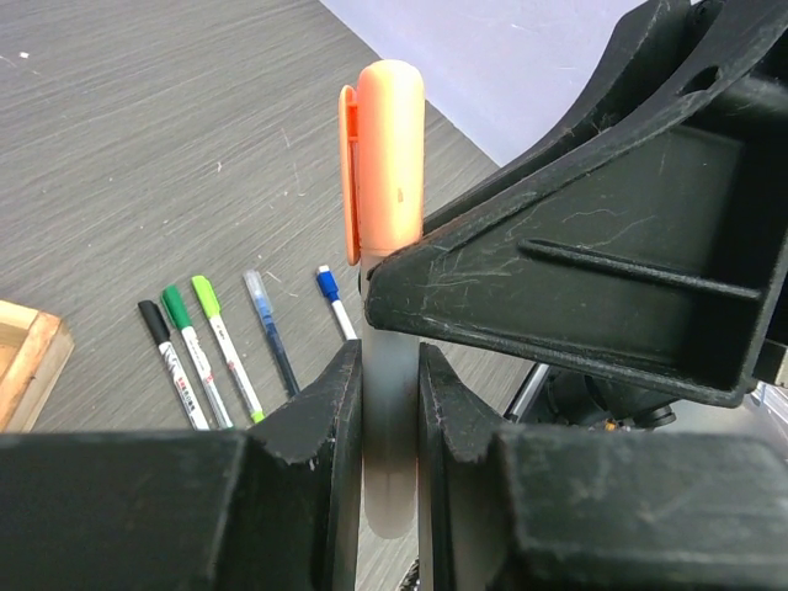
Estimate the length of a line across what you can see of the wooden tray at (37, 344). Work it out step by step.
Actual size ≈ 7.9 cm
Opposite edges: (36, 310), (36, 419)
Size in pixels = 419 - 310 = 109 px
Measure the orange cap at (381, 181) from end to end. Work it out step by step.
Actual size ≈ 4.0 cm
Opposite edges: (381, 60), (381, 255)
Size in pixels = 255 - 60 = 195 px
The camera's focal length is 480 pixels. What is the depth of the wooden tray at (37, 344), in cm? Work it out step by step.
Distance = focal length · actual size / size in pixels = 480 · 7.9 / 109 = 34.8 cm
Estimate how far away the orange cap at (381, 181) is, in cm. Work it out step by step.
Distance = focal length · actual size / size in pixels = 480 · 4.0 / 195 = 9.8 cm
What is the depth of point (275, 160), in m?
0.54
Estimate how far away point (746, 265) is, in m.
0.10
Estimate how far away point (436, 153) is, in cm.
65.1
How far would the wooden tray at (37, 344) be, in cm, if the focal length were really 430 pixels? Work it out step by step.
Distance = focal length · actual size / size in pixels = 430 · 7.9 / 109 = 31.2 cm
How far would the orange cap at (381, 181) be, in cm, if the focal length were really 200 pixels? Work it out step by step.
Distance = focal length · actual size / size in pixels = 200 · 4.0 / 195 = 4.1 cm
